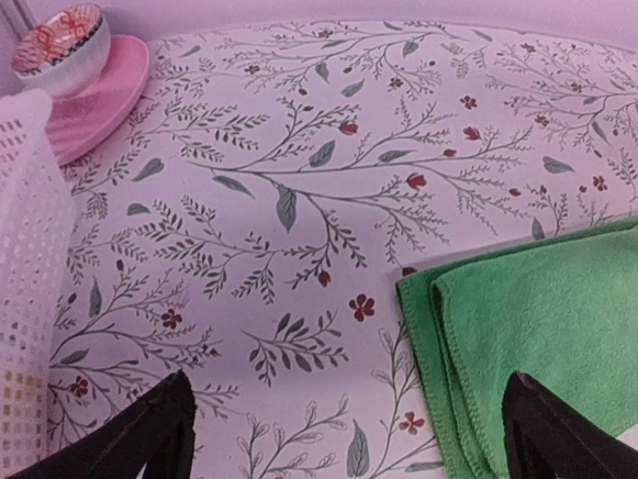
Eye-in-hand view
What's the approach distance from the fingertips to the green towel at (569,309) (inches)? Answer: 4.0 inches
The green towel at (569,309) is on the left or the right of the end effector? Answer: Right
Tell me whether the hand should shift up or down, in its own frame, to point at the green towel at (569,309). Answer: Down
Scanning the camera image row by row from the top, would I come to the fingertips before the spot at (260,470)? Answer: Yes
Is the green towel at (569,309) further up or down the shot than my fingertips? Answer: Up
